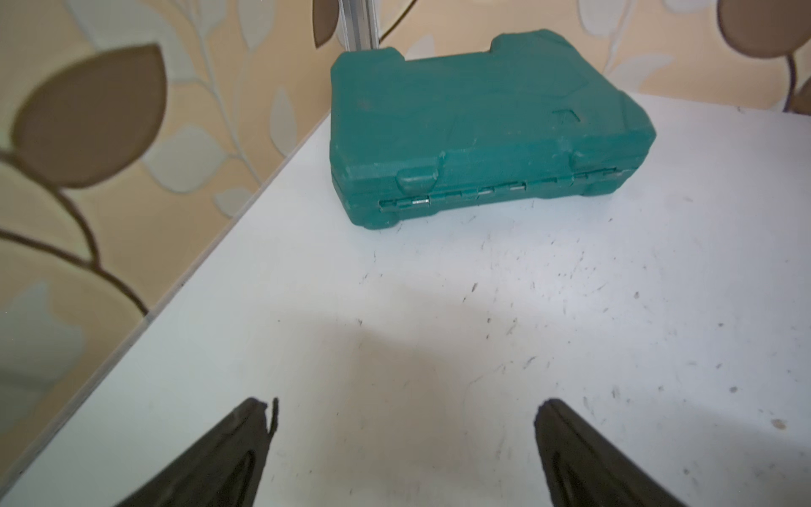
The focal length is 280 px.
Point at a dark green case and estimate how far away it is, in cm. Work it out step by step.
Pixel: (505, 124)
Endpoints: (330, 144), (641, 108)
Apparent size = √((641 − 330)² + (144 − 108)²) = 313 px
Real size ≈ 23.6 cm
Depth = focal length × real size / apparent size = 280 × 23.6 / 313 = 21.1 cm
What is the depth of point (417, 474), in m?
0.143
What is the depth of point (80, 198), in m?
0.178
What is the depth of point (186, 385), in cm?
17.0
